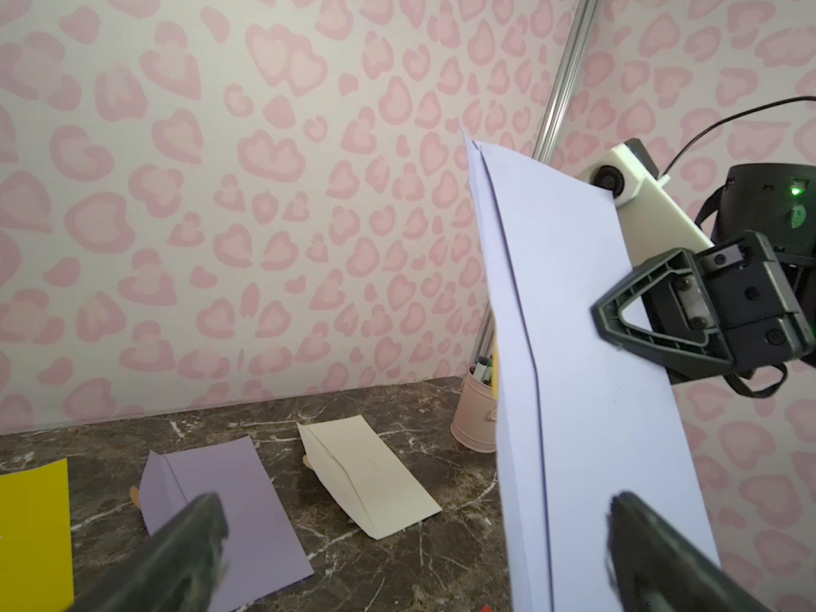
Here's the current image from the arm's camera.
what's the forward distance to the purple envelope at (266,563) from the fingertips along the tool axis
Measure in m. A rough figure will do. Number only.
0.18
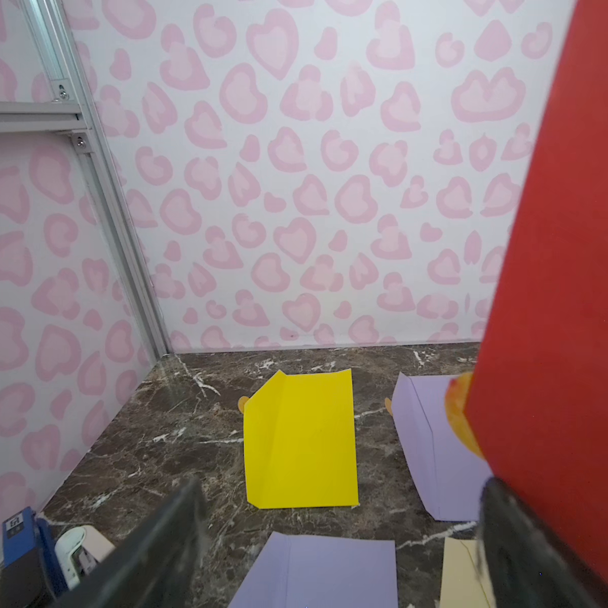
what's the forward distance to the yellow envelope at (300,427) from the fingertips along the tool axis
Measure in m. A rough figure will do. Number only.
0.28
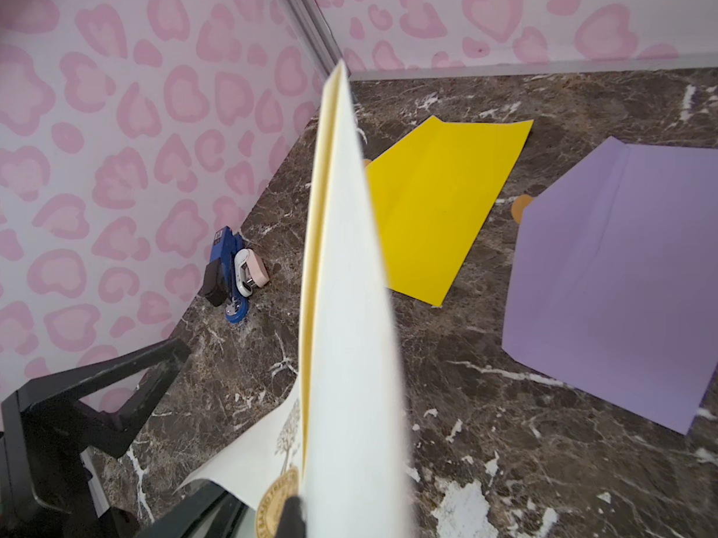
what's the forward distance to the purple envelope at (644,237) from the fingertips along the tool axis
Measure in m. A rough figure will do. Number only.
0.25
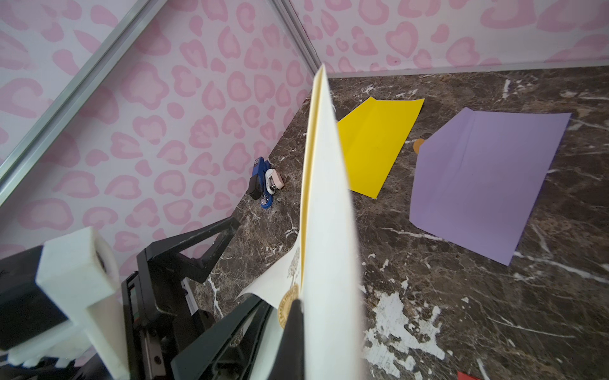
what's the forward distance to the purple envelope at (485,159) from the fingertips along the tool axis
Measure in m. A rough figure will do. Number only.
0.25
